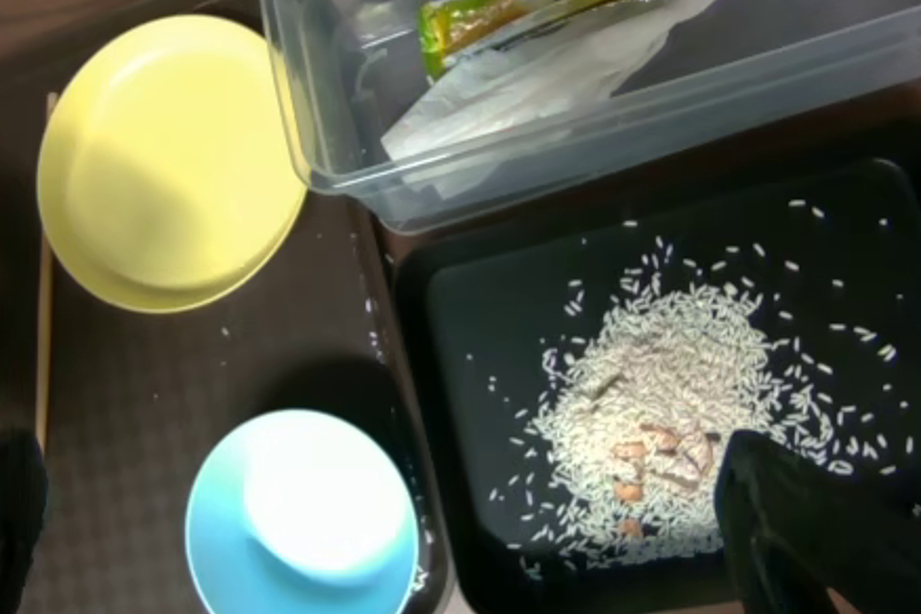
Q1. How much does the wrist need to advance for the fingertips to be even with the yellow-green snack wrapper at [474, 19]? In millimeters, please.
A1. Roughly 319 mm ahead of the tips.

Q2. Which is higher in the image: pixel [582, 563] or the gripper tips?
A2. The gripper tips are higher in the image.

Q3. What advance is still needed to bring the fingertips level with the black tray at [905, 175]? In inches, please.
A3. About 10 in along the axis.

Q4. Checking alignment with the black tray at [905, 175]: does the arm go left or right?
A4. Pretty sure it's right.

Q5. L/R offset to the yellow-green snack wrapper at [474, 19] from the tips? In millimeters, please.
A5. Roughly 53 mm to the right for the yellow-green snack wrapper at [474, 19].

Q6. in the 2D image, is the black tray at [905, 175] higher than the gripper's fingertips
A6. Yes.

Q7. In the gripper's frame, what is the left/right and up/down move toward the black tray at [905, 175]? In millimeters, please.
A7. To line the gripper up with the black tray at [905, 175] in its own frame, it should move 260 mm to the right and 38 mm down.

